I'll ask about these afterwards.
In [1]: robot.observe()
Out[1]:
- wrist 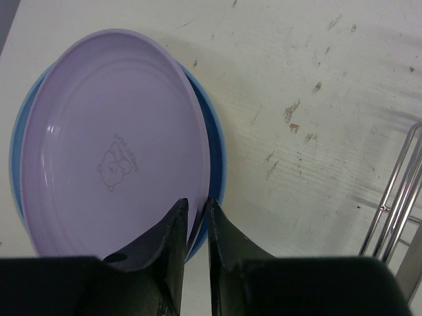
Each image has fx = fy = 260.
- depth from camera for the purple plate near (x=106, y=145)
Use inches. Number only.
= 8.5
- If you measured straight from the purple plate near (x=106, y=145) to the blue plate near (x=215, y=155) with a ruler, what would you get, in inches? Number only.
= 3.9
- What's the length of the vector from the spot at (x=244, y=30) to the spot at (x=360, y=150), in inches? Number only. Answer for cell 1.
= 5.5
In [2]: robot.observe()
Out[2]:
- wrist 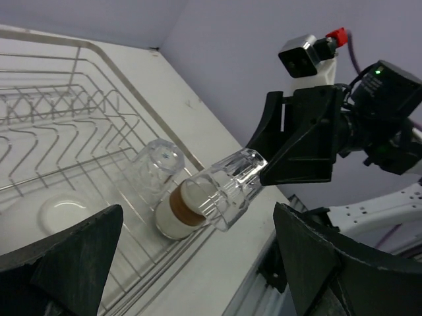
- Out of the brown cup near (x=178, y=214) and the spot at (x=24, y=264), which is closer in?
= spot at (x=24, y=264)
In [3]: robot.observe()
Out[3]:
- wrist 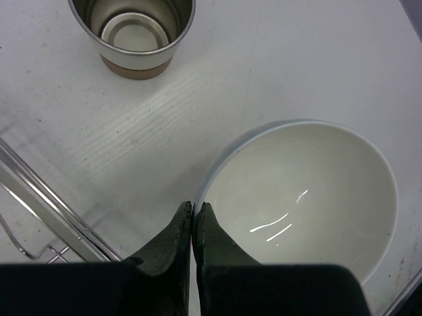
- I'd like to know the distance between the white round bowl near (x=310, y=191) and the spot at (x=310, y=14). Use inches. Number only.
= 8.7
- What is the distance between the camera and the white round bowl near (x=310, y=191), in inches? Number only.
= 7.1
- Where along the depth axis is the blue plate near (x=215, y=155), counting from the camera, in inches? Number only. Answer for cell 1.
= 7.0
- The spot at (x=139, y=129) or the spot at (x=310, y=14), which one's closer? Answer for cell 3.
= spot at (x=139, y=129)
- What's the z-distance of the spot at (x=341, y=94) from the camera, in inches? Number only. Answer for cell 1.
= 8.2
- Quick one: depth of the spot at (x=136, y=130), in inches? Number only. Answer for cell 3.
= 9.4
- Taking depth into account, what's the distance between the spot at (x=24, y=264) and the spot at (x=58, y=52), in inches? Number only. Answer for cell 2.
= 25.6
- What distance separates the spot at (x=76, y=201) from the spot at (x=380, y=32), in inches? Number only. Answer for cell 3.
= 15.5
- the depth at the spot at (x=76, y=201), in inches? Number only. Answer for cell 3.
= 8.9
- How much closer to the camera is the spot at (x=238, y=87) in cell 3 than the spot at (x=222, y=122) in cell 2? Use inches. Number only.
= 26.0
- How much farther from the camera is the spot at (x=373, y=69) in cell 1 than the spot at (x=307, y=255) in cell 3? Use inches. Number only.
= 1.1
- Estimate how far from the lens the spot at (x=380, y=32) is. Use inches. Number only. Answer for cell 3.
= 12.4
